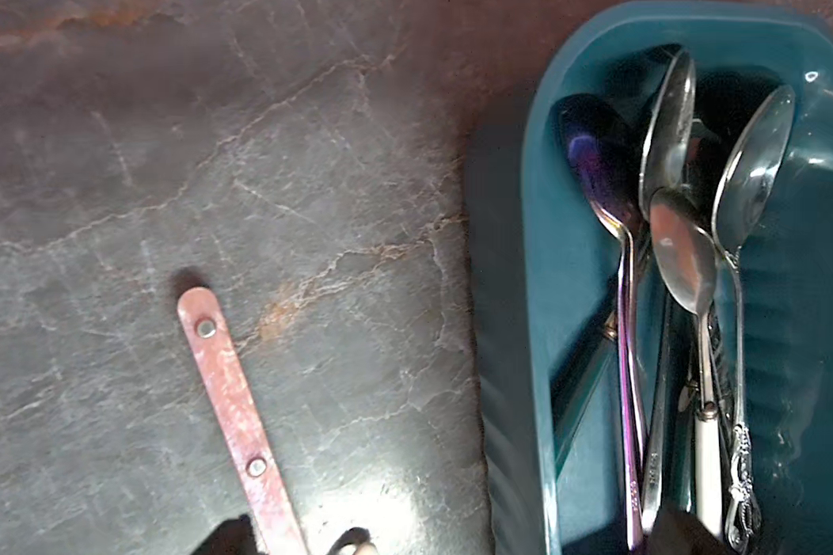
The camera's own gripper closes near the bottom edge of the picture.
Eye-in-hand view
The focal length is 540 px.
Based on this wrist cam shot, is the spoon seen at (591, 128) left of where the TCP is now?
no

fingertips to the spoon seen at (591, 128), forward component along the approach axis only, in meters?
0.154

